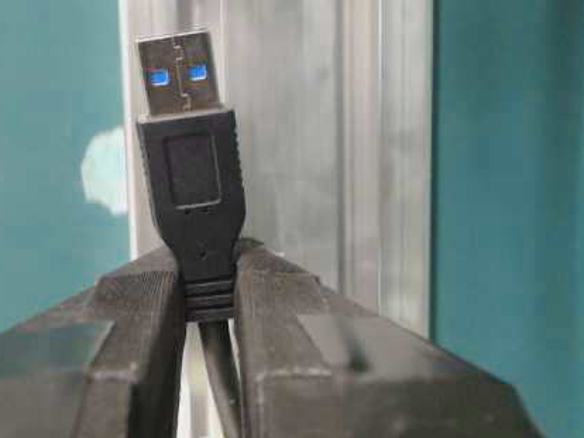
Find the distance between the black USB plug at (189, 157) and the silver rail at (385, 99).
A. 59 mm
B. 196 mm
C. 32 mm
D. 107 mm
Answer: A
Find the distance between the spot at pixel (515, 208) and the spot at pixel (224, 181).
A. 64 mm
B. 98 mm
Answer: B
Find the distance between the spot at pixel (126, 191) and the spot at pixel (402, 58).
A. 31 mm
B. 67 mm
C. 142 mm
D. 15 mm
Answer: B
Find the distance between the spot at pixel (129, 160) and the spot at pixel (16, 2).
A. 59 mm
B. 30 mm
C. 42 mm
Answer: C
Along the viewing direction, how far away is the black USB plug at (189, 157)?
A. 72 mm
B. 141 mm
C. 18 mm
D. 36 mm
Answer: B
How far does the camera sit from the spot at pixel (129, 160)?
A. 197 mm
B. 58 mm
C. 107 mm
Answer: A
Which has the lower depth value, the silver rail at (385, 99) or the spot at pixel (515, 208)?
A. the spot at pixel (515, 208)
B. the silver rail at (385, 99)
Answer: B
